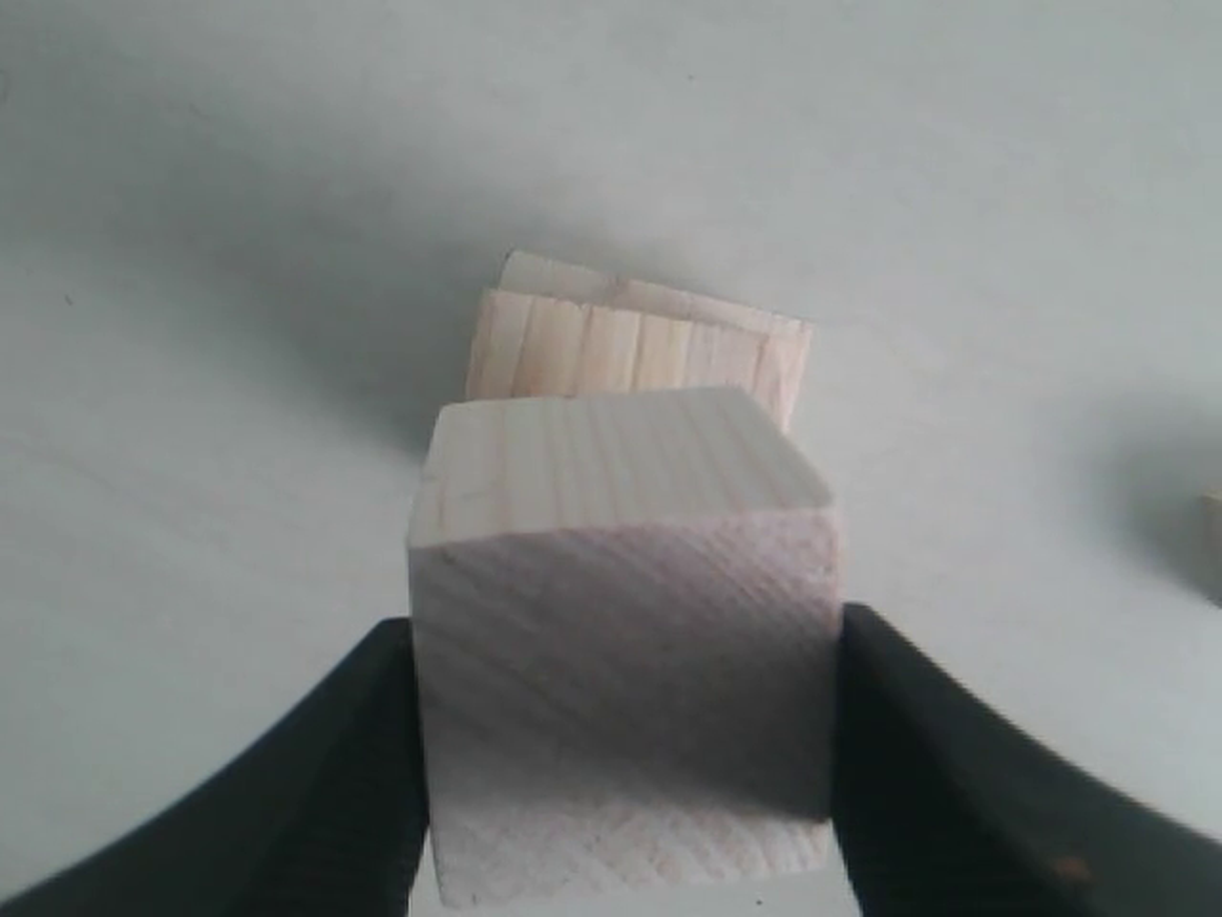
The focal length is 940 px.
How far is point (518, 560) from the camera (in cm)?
10.2
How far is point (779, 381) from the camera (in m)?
0.178
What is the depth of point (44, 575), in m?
0.341
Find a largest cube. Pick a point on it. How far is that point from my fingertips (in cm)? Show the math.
Where the fingertips would meet: at (620, 686), depth ≈ 12.0 cm
Largest cube: at (625, 606), depth ≈ 10.5 cm
Ahead = object depth - fingertip depth = 10.5 - 12.0 = -1.5 cm
Right of the fingertips ≈ 0.0 cm
Down from the fingertips ≈ -1.3 cm
Straight-line distance = √(ahead² + right² + down²) = √((-1.5)² + 0.0² + (-1.3)²) = 2.0 cm
